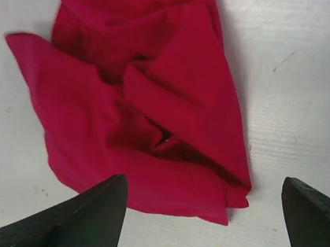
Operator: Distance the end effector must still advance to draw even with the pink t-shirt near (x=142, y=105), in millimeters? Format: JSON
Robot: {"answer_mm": 93}
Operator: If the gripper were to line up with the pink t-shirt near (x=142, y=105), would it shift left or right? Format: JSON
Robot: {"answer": "left"}
